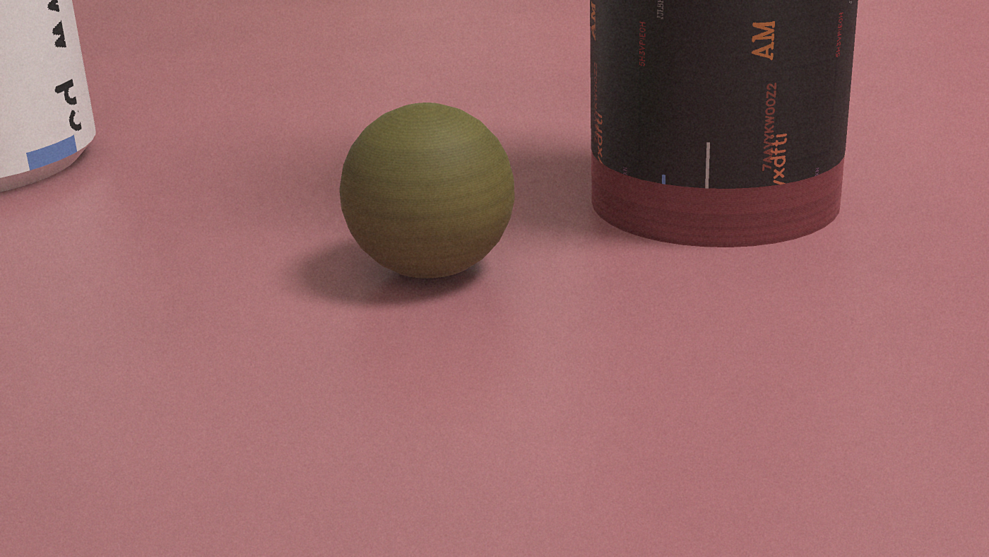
How far does point (334, 237) lie from the point of view of this shot? Report lengths in centimetres. Its depth is about 30.4 cm.
How far does point (6, 119) lie from the point of view of this shot? Report lengths in centimetres. Its depth is about 33.5 cm.
How far does the ball at (427, 190) lie from the point of view of this shot? Report lengths in centimetres. Its depth is about 25.4 cm.
